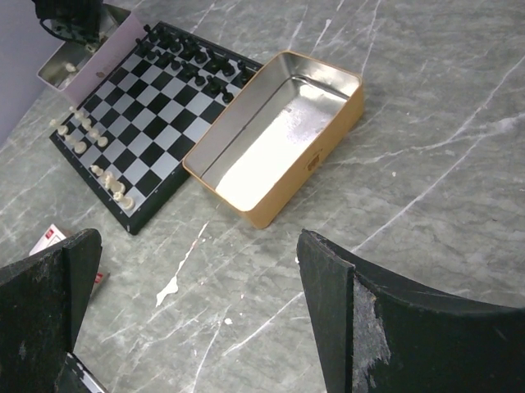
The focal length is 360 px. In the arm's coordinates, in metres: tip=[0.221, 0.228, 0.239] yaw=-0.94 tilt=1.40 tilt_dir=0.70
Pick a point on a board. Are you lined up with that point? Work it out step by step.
Board: at (148, 108)
Where the gripper would land if lowered straight down: (302, 325)
Gap right in the image ≈ -0.186 m
Gap up in the image ≈ 0.315 m
Image right, in the arm's axes = (cos(yaw), sin(yaw)) = (cos(-0.94), sin(-0.94)) = (0.590, -0.808)
Image up, in the arm's axes = (-sin(yaw), cos(yaw)) = (0.808, 0.590)
Move = gap right · image right + gap up · image up = -0.186 · (0.590, -0.808) + 0.315 · (0.808, 0.590) = (0.145, 0.336) m
Target = tip + move = (0.221, 0.228) + (0.145, 0.336) = (0.366, 0.564) m
Length of the move = √(0.145² + 0.336²) = 0.366 m
Lined up (within 0.02 m)? 0.366 ≥ 0.02, so no
